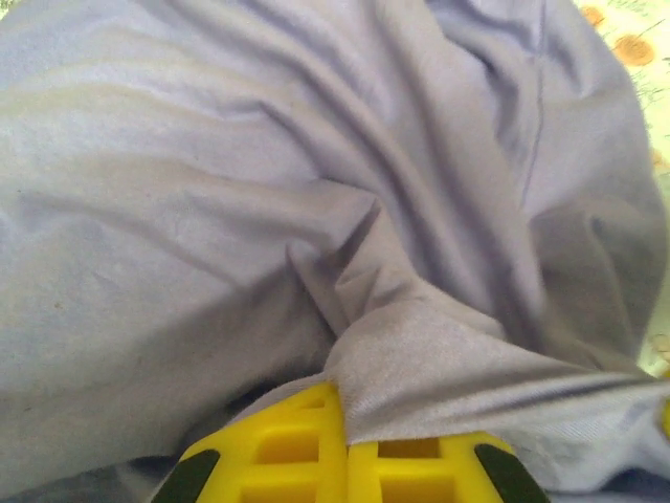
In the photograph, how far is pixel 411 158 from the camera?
0.637 ft

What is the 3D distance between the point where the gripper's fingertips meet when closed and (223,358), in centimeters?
9.5

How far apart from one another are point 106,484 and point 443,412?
0.15 m

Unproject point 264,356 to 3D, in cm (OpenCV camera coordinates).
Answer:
(-3.2, 4.4, 17.3)

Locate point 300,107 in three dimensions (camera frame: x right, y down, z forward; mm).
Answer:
(-18, -68, 191)

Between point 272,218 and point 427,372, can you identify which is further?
point 272,218

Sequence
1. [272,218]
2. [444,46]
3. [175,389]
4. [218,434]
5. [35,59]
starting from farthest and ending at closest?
[35,59] > [444,46] > [272,218] > [175,389] > [218,434]

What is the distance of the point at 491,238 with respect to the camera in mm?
173

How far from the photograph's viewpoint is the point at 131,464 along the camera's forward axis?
161mm

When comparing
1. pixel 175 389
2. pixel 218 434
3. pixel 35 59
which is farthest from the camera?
pixel 35 59

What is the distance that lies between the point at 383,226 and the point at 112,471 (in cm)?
14.7

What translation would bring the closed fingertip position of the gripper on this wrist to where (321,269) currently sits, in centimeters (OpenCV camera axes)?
(-0.9, -2.6, 9.4)

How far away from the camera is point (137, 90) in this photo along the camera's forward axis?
19.2 centimetres

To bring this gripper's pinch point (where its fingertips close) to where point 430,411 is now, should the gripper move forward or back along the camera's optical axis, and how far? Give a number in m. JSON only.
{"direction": "back", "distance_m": 0.022}

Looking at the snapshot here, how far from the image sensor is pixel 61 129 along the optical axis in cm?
17.3

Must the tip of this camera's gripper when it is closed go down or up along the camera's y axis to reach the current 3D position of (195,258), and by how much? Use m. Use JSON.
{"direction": "up", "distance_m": 0.032}

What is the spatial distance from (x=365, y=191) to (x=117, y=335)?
0.13 m

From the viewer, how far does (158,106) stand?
18.8 cm

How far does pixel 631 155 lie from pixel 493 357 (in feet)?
0.73

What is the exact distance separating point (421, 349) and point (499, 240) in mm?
106

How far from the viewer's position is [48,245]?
0.18 m

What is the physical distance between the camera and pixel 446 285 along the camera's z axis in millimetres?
178

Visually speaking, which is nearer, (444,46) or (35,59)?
(444,46)

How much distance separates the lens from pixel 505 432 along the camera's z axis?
73 millimetres

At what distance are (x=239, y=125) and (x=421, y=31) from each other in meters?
0.11

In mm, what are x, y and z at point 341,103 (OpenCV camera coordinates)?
(2, -73, 200)

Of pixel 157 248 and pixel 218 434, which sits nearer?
pixel 218 434
